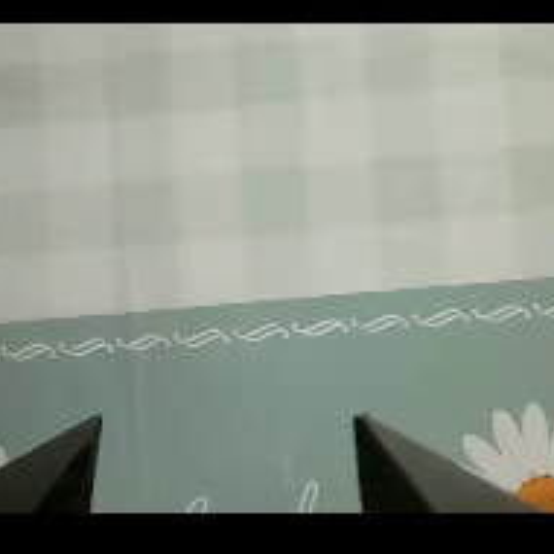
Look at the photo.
the spot at (45, 185) depth value (centimetres) ... 40.8
depth to the spot at (459, 255) (centimetres) ... 41.4
distance camera to the spot at (173, 45) (centimetres) ... 42.0
true distance the spot at (418, 91) to the spot at (16, 237) (centimetres) ... 26.4
the spot at (418, 91) camera depth (centimetres) ... 42.4
the spot at (16, 237) z distance from camera (centimetres) ... 40.4
